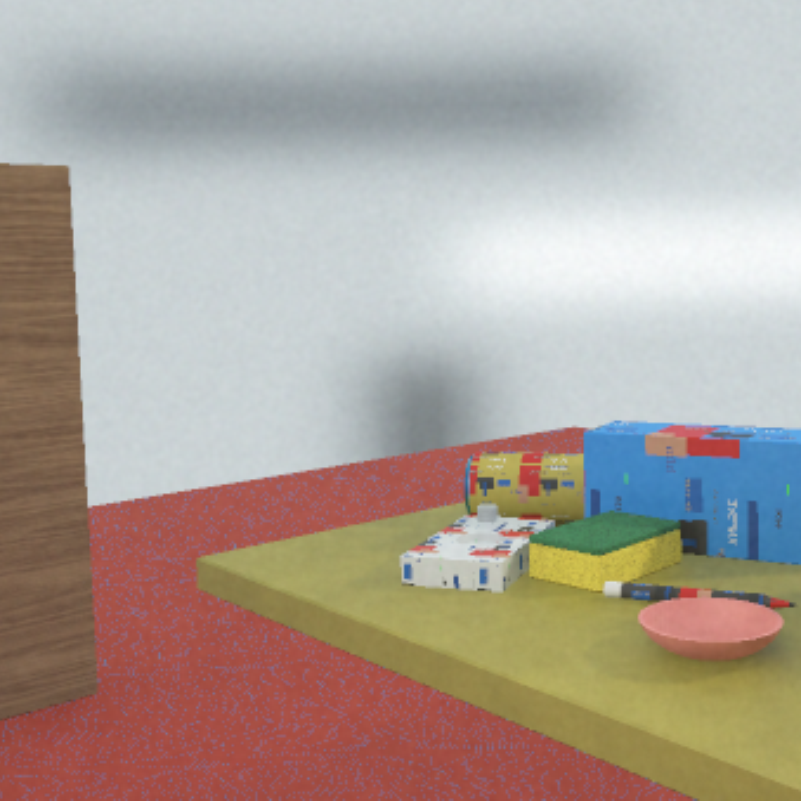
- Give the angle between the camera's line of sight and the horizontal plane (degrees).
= 7
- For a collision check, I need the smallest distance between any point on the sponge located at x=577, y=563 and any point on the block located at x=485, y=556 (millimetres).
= 8
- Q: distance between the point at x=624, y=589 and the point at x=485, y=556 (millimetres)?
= 115
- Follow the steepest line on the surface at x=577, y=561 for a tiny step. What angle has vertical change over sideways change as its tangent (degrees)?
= 89
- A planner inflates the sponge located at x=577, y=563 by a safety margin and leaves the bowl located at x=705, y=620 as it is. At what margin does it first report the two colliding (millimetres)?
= 96
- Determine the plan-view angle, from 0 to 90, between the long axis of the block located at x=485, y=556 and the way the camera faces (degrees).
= 24
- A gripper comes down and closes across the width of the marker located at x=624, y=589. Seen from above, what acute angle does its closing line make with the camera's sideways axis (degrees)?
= 63
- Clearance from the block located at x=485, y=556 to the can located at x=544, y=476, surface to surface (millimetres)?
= 51
